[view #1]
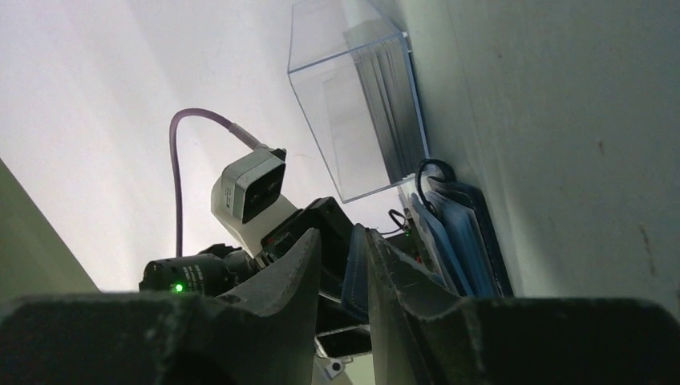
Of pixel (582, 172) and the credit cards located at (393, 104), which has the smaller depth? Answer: Pixel (582, 172)
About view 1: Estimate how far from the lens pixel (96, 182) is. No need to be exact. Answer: 34 inches
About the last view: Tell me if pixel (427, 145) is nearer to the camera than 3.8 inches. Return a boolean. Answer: False
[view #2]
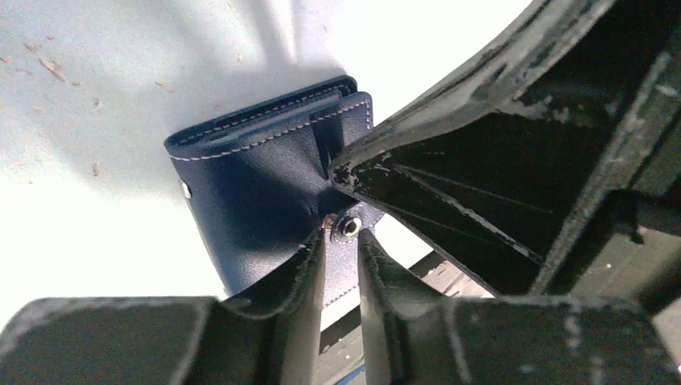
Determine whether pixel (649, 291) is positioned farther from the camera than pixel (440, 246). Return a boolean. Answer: False
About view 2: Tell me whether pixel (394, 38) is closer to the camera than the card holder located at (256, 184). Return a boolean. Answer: False
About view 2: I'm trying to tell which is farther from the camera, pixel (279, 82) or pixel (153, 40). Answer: Pixel (279, 82)
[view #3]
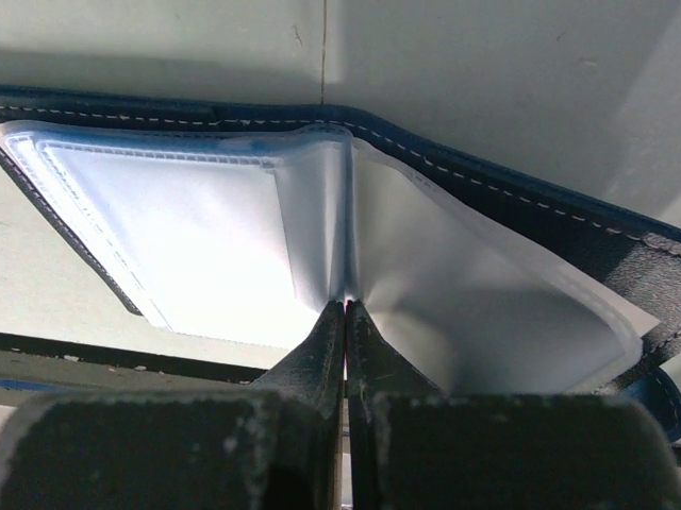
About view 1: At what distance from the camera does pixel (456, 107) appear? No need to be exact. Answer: 5 inches
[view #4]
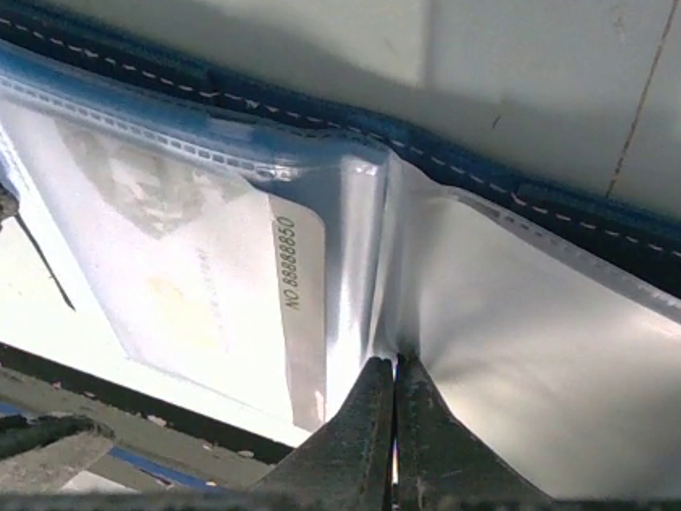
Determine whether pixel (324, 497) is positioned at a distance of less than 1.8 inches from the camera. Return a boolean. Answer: False
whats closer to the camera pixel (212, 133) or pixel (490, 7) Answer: Pixel (490, 7)
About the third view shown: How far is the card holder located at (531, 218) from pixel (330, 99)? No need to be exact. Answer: 2 inches
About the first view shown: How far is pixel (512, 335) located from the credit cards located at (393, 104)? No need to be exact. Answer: 7 inches
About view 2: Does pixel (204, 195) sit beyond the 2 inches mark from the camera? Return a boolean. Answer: True
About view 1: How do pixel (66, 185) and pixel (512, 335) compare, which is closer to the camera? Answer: Pixel (512, 335)
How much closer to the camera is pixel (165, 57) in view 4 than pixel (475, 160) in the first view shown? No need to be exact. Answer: 1 inch
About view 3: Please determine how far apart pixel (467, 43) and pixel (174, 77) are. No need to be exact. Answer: 2 inches
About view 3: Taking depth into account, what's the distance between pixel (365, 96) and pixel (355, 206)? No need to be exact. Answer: 1 inch
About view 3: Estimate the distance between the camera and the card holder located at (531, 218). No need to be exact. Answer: 4 inches
